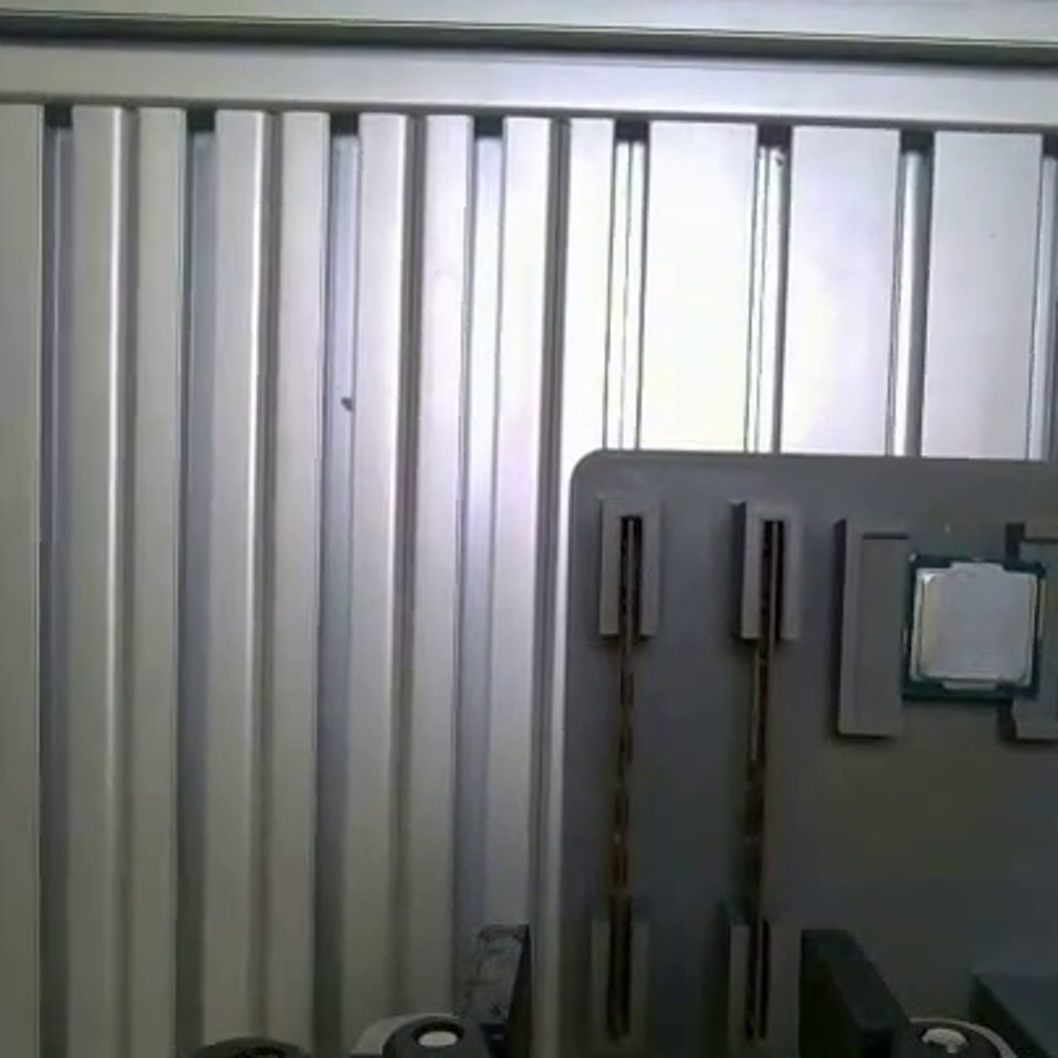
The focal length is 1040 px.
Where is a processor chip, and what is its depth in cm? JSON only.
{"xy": [972, 632], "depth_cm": 27.1}
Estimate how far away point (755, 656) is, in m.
0.277
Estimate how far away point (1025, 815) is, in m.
0.285
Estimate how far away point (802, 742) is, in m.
0.284
